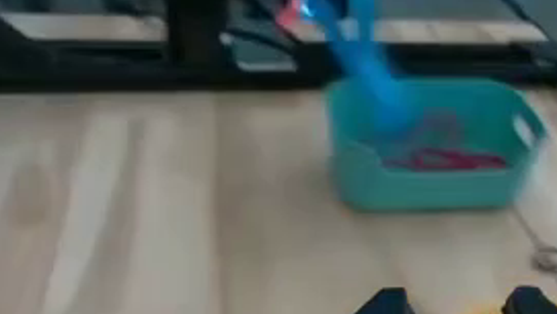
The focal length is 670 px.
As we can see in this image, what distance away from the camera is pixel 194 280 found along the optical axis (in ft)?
1.35

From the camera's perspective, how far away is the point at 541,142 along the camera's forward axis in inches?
17.54

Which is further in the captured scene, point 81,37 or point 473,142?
point 81,37

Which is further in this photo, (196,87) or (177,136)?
(196,87)

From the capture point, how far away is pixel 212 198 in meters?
0.49

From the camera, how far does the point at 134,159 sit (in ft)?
1.74

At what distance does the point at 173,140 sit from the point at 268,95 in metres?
0.11

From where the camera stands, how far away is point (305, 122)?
1.917 ft

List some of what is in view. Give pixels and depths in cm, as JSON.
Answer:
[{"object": "teal basket", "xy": [432, 144], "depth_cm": 53.7}]

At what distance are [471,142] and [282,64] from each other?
0.20m

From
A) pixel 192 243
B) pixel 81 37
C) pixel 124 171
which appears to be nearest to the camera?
pixel 192 243

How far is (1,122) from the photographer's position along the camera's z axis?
57.9 centimetres

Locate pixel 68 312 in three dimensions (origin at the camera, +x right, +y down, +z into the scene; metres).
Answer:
(-0.114, 0.087, 0.391)

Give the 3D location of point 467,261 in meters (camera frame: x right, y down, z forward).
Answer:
(0.124, 0.068, 0.424)

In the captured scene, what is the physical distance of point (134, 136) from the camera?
56.0 centimetres

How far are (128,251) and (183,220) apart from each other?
0.144 feet

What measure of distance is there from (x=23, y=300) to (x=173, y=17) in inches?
11.44

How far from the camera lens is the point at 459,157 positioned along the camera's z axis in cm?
52.8
